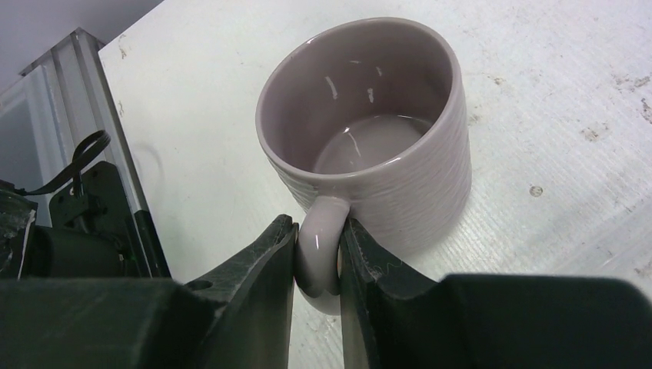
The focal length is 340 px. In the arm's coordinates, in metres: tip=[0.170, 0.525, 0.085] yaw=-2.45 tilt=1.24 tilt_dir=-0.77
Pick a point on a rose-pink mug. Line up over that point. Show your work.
Rose-pink mug: at (360, 111)
Going straight down, the gripper lands at: (316, 224)
Gap right in the picture ≈ 0.017 m
Gap up in the picture ≈ 0.071 m
Picture right, in the arm's axes = (cos(yaw), sin(yaw)) = (cos(-2.45), sin(-2.45)) = (-0.770, -0.638)
Picture up, in the arm's axes = (-sin(yaw), cos(yaw)) = (0.638, -0.770)
Move = gap right × picture right + gap up × picture up = 0.017 × (-0.770, -0.638) + 0.071 × (0.638, -0.770) = (0.032, -0.066) m
Goal = tip + move = (0.170, 0.525) + (0.032, -0.066) = (0.202, 0.459) m
Distance to move = √(0.032² + (-0.066)²) = 0.073 m
Lined up already (within 0.02 m)? 0.073 ≥ 0.02, so no
